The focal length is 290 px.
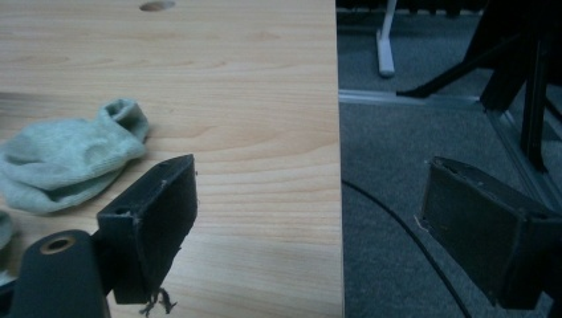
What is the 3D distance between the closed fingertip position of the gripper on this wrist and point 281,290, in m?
0.056

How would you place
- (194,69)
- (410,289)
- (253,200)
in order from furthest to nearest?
(410,289), (194,69), (253,200)

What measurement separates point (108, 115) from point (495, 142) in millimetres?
1292

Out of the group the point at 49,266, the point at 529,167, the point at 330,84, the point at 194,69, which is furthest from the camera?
the point at 529,167

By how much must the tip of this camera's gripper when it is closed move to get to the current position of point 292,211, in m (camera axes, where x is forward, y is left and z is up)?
(0.046, 0.002, -0.022)

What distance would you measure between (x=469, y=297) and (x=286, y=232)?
2.553 feet

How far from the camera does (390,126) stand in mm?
1164

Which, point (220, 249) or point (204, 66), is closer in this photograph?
point (220, 249)

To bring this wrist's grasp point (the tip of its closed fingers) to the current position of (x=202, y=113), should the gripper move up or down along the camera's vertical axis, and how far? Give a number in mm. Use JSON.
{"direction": "up", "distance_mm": 42}

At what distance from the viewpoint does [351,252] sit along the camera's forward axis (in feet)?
2.618

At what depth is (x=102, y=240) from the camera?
6.3 cm

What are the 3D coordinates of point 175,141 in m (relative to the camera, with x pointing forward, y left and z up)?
(0.202, 0.074, 0.012)

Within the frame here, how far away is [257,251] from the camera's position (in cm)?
14.3

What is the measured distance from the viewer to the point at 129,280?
0.066 m

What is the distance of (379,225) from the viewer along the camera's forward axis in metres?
0.852

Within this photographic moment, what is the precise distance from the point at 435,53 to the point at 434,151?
2.776ft

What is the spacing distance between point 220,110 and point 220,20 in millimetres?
197

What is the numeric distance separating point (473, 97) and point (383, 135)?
20.07 inches

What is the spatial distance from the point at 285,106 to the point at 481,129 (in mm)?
1210

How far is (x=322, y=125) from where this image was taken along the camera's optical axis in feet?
0.694

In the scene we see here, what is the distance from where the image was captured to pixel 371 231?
840mm

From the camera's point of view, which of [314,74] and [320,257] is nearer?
[320,257]

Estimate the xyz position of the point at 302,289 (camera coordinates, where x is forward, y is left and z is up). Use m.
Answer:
(0.129, -0.010, -0.059)

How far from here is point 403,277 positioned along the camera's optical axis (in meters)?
0.742

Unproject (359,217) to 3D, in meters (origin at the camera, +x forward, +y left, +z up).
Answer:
(0.875, -0.241, -0.180)

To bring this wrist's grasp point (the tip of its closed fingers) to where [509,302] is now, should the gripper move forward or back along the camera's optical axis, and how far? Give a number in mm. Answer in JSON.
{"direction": "back", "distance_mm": 48}
